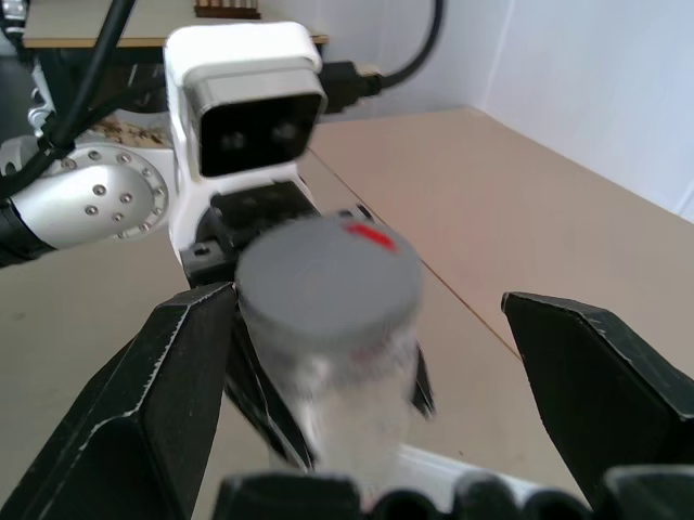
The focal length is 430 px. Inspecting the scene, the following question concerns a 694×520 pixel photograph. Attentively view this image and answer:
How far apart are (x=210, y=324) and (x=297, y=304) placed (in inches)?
0.86

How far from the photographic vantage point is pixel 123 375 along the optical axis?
6.2cm

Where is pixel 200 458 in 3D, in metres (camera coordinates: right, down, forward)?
(-0.024, 0.034, 0.073)

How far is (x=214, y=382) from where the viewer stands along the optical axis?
8.4cm

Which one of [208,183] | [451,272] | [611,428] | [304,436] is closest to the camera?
[611,428]

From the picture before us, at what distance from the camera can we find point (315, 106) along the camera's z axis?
0.442 ft

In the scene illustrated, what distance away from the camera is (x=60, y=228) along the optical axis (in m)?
0.204

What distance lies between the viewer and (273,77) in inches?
4.94

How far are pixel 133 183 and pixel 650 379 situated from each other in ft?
0.698

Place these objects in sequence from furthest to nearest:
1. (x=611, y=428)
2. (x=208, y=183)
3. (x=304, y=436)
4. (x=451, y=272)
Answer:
(x=451, y=272)
(x=208, y=183)
(x=304, y=436)
(x=611, y=428)

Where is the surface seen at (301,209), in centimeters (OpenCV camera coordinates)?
(-1.4, -1.8, 15.7)

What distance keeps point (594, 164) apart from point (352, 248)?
720 millimetres

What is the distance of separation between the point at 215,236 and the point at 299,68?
65 mm

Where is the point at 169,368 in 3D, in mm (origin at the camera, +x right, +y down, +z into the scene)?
(-26, 17, 65)

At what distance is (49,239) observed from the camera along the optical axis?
20.7cm

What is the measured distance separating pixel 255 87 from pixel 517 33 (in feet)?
2.648

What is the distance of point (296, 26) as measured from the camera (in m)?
0.133

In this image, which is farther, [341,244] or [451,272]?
[451,272]

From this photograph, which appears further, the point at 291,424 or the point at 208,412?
the point at 291,424

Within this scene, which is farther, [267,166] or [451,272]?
[451,272]

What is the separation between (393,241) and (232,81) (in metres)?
0.064

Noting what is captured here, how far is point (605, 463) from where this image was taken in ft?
0.225

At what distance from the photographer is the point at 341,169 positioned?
1.993ft
